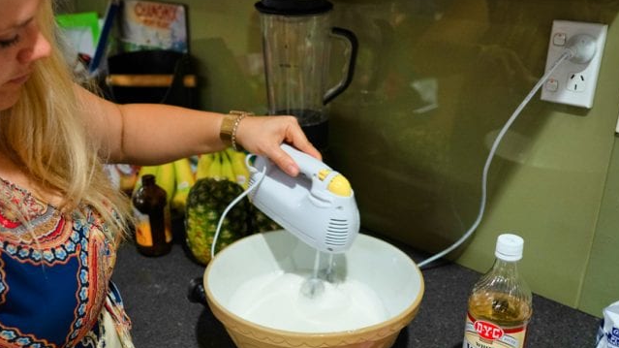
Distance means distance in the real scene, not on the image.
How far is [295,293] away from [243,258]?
10 cm

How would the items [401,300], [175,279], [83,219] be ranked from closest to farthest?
[83,219]
[401,300]
[175,279]

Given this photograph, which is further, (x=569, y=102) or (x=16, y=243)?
(x=569, y=102)

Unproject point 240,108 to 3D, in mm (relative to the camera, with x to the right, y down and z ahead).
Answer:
(-162, -154, 1522)

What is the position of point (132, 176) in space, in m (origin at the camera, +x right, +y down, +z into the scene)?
(-0.40, 0.01, 1.43)

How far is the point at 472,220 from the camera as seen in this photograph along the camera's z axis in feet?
3.94

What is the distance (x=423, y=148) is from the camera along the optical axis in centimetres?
122

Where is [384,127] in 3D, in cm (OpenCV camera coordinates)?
(14, -9, 126)

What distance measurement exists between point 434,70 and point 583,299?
0.46 meters

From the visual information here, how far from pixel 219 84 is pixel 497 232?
724 mm

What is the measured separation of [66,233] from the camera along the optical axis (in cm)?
71

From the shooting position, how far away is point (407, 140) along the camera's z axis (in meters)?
1.23

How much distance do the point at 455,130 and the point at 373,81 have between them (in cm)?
19

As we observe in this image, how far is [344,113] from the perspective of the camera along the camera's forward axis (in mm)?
1314

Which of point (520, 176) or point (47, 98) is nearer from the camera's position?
point (47, 98)

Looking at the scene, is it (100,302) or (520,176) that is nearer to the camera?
(100,302)

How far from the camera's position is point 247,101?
1.49 metres

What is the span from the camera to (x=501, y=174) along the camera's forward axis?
1.14 meters

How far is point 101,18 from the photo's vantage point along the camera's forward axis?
177 cm

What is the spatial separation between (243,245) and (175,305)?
0.17 metres

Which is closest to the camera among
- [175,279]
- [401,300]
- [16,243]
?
[16,243]

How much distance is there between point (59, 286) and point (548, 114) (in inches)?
30.5

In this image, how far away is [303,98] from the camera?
1.33m
